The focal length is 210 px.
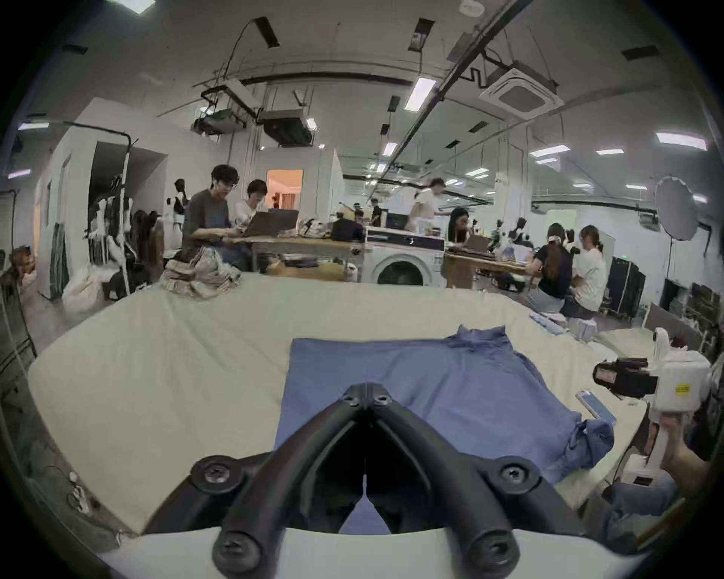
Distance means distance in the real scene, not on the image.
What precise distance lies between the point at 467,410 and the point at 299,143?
6839mm

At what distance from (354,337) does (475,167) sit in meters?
8.752

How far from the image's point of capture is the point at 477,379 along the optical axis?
414mm

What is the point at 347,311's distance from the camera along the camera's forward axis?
2.428 feet

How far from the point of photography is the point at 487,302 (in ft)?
3.373

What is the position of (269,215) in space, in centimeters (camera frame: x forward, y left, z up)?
(141.3, 68.0, 54.7)

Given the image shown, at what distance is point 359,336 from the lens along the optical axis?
0.578m

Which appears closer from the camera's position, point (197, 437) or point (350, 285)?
point (197, 437)

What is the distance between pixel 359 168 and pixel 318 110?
9.114ft

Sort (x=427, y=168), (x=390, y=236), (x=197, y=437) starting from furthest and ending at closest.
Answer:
(x=427, y=168) > (x=390, y=236) > (x=197, y=437)

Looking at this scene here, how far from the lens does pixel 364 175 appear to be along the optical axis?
7.604 m

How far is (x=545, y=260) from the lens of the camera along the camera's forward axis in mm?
1312

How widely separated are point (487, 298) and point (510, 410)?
0.915 meters

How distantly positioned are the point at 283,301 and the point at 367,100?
767.0cm

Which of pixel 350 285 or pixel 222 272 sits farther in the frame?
pixel 350 285

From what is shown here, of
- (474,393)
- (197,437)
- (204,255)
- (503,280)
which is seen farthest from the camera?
(503,280)

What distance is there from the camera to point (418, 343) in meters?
0.549

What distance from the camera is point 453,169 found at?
293.14 inches

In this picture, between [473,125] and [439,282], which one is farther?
[473,125]

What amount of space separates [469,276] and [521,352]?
1.707 metres

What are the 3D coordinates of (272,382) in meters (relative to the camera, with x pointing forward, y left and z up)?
(0.360, 0.170, -0.175)

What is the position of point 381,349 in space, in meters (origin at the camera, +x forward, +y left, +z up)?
(0.509, -0.046, -0.144)

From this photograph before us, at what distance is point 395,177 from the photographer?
7739 millimetres
